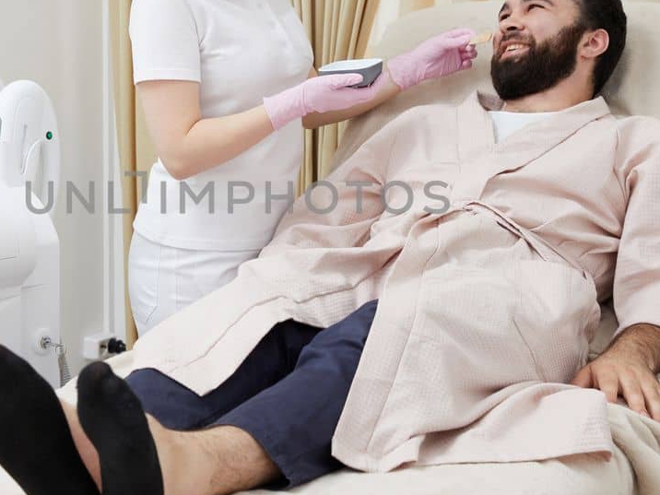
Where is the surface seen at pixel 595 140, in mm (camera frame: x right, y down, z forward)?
(395, -161, 1730)

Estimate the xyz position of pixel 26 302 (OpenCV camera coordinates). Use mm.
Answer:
(-444, 81, 1637)

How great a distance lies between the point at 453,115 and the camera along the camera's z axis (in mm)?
1888

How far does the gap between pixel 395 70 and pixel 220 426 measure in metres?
0.91

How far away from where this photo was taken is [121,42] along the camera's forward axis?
107 inches

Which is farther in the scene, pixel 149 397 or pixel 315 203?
pixel 315 203

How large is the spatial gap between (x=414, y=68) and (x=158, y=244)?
20.8 inches

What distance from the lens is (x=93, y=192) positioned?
293cm

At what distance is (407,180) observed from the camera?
1834mm

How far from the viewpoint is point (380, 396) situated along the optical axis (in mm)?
1280

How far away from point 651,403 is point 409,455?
0.33 meters

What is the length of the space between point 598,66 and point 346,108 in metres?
0.41

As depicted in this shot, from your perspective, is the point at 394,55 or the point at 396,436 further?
the point at 394,55

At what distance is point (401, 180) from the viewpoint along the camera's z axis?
6.04 feet

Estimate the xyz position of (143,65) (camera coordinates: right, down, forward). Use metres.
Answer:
(-0.28, -0.27, 1.68)

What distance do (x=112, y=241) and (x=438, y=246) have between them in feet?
5.26

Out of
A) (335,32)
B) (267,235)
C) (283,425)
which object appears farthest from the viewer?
(335,32)

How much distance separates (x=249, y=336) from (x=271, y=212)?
44cm

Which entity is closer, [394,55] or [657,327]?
[657,327]

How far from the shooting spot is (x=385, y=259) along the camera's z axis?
1631mm

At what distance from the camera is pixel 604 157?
1705mm

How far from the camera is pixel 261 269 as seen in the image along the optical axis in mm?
1590

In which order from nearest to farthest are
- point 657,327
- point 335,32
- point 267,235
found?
1. point 657,327
2. point 267,235
3. point 335,32
